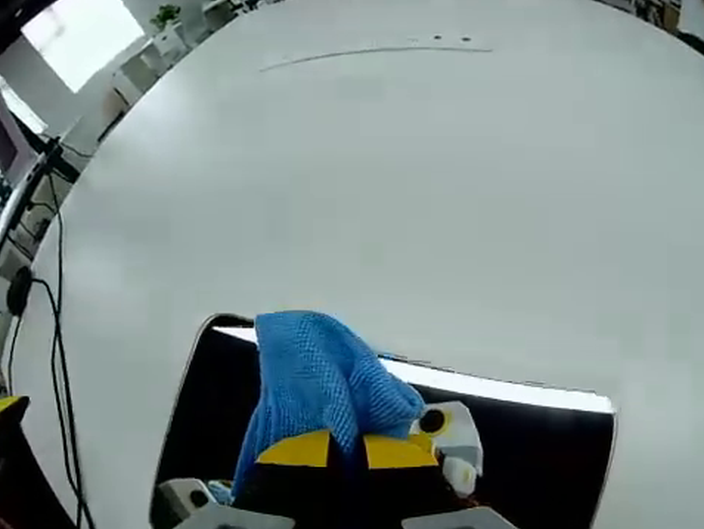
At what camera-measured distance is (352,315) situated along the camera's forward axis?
157 millimetres

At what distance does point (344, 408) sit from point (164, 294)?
0.567ft

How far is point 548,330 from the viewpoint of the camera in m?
0.128

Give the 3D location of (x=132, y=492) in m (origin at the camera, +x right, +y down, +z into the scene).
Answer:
(-0.150, 0.154, 0.129)

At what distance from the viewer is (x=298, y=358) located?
0.382 feet

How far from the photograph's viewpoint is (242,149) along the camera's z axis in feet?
0.860

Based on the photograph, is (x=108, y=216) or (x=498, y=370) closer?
(x=498, y=370)

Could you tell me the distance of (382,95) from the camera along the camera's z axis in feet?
0.827

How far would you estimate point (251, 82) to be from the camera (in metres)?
0.350

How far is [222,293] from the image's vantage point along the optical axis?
0.186 metres

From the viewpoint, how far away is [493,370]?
0.126 meters

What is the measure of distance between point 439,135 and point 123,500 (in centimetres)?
35.4

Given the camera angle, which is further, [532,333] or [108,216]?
[108,216]

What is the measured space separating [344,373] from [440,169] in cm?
14.4

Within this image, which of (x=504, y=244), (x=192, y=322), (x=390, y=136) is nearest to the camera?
(x=504, y=244)

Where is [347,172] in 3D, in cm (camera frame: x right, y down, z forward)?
(-0.2, -6.4, 21.0)

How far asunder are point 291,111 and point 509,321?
0.261 metres

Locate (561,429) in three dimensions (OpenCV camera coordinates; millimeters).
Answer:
(94, 69, 100)

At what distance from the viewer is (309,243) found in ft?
0.613

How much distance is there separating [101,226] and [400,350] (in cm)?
37.3

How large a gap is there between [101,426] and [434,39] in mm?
527

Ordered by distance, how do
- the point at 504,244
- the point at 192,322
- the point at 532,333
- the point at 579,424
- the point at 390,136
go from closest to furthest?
the point at 579,424 < the point at 532,333 < the point at 504,244 < the point at 192,322 < the point at 390,136

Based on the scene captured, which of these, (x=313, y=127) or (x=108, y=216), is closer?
(x=313, y=127)
